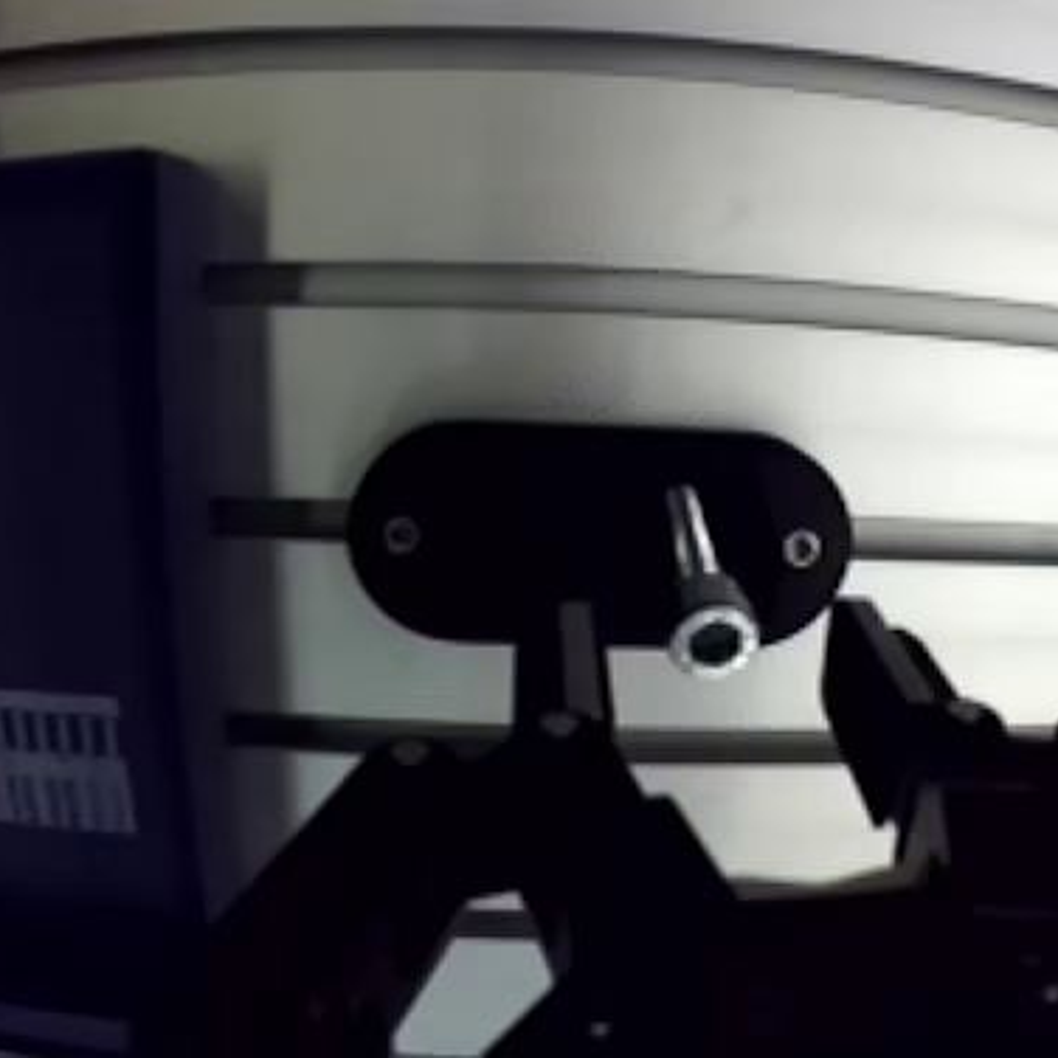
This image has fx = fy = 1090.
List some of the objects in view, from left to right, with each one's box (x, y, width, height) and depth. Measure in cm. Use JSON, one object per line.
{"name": "black oval plate", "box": [346, 422, 507, 225], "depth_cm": 21.7}
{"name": "silver metal bolt", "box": [667, 484, 93, 194], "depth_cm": 18.4}
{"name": "silver metal bolt", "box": [782, 529, 42, 42], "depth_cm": 22.2}

